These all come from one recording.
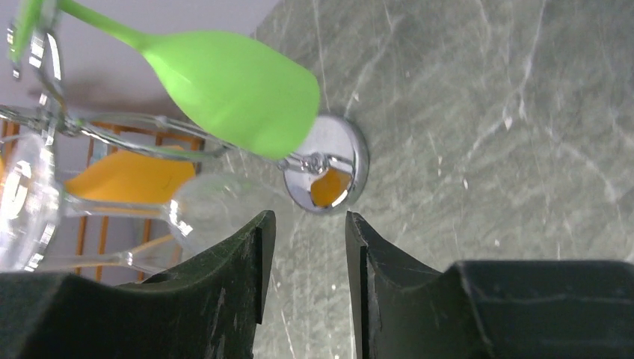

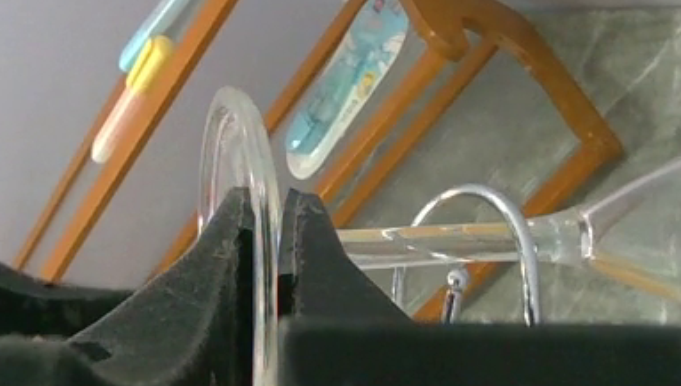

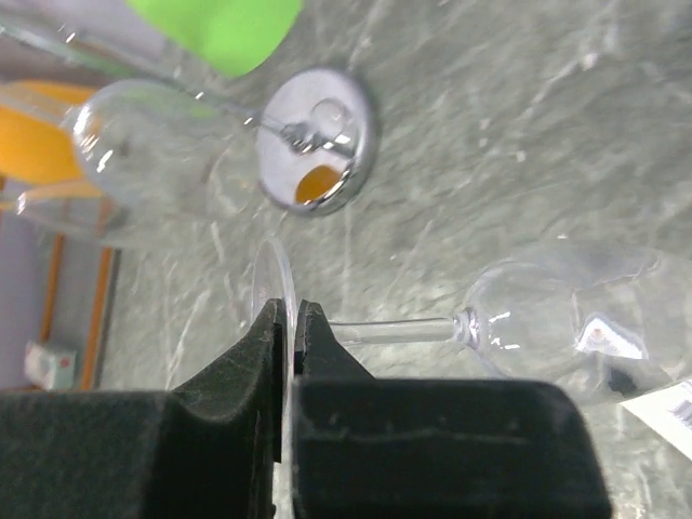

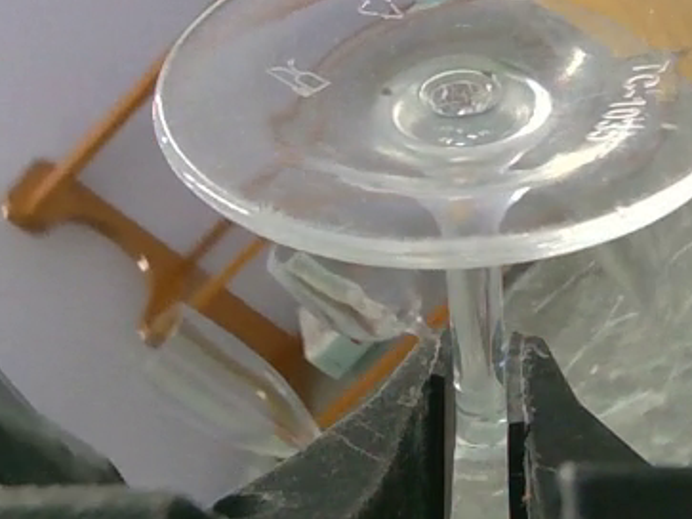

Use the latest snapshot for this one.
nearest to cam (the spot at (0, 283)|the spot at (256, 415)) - The spot at (256, 415).
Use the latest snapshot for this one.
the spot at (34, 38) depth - 785 millimeters.
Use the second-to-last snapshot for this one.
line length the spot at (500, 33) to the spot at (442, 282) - 197 millimeters.
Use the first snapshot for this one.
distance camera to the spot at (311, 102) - 244 millimeters.
